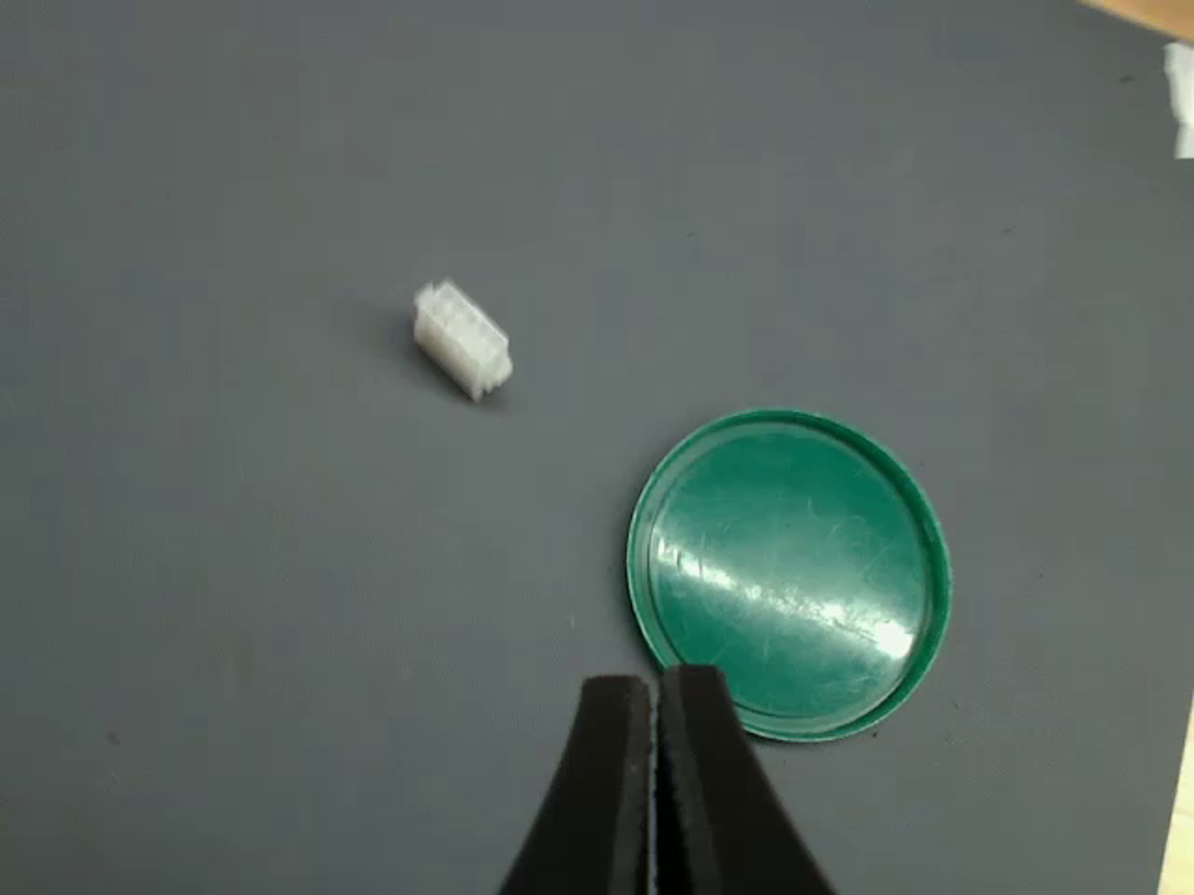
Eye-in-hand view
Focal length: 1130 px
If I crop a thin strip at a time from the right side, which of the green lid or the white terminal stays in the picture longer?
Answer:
the white terminal
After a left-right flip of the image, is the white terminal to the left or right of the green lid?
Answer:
right
